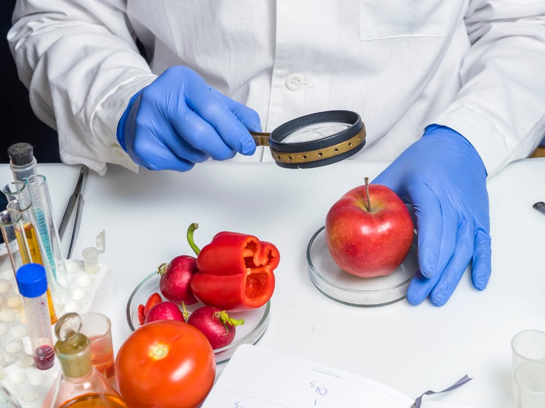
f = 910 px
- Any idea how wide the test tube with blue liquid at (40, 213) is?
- roughly 0.016 m
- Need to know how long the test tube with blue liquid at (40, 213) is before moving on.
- roughly 0.139 m
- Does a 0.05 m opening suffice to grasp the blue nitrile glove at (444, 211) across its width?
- no
